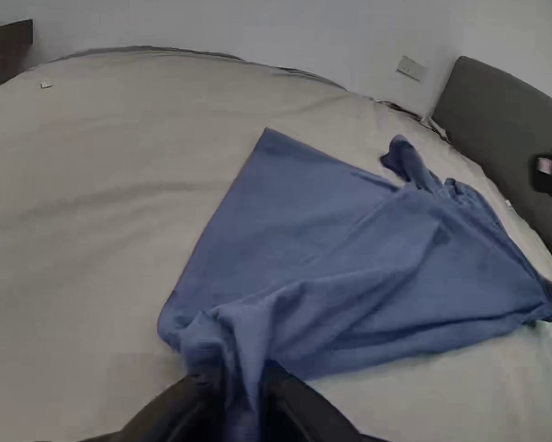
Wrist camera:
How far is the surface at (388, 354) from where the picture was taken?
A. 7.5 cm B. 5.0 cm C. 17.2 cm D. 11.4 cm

C

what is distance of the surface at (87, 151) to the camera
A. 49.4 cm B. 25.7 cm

B

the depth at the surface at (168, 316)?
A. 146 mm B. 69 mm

A

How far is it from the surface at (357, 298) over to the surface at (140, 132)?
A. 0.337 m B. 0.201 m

A

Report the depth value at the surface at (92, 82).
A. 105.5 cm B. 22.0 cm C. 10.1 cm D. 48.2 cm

D

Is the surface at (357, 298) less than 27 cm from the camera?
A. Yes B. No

A

